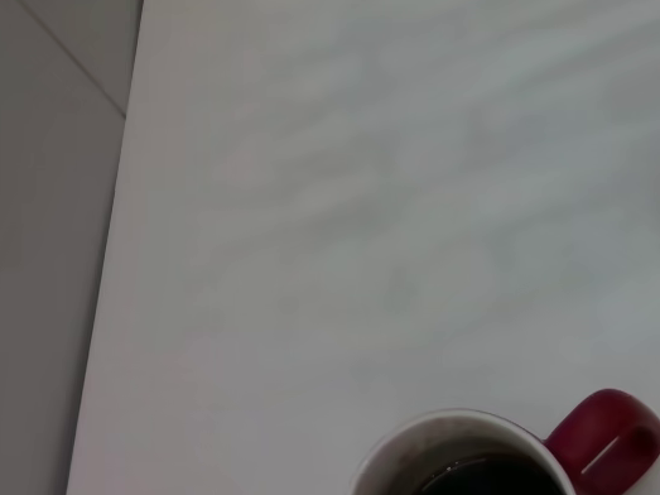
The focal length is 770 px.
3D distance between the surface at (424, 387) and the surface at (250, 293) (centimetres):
12.0
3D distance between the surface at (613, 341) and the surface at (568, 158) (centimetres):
10.3
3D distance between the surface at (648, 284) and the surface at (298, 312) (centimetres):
17.1
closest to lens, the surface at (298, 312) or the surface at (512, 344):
surface at (512, 344)
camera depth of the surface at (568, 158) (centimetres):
38.9
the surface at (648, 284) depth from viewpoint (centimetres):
33.8
